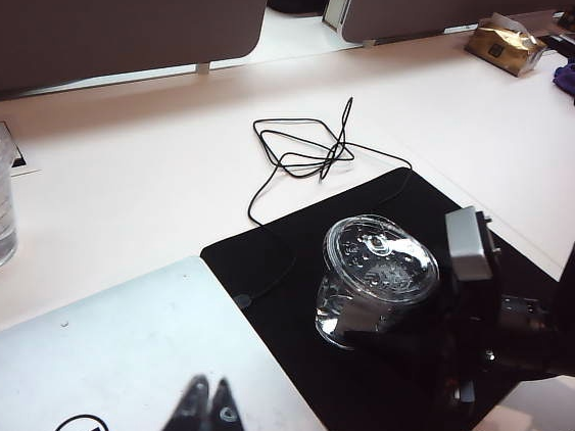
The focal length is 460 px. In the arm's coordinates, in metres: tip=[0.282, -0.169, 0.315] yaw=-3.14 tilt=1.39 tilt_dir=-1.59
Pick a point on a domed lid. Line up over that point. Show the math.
Domed lid: pixel (381, 259)
Where the gripper would land: below the image
Error right in the image ~ 0.134 m
Error up in the image ~ 0.225 m
Image right, in the arm's axes = (cos(yaw), sin(yaw)) = (cos(-3.14), sin(-3.14)) = (-1.000, -0.002)
Image up, in the arm's axes = (-sin(yaw), cos(yaw)) = (0.002, -1.000)
Move = error right * image right + error up * image up = 0.134 * (-1.000, -0.002) + 0.225 * (0.002, -1.000) = (-0.134, -0.225) m
Goal = tip + move = (0.282, -0.169) + (-0.134, -0.225) = (0.148, -0.394) m
Length of the move = sqrt((-0.134)**2 + (-0.225)**2) = 0.262 m
Already lined up (within 0.02 m)? 0.262 >= 0.02, so no
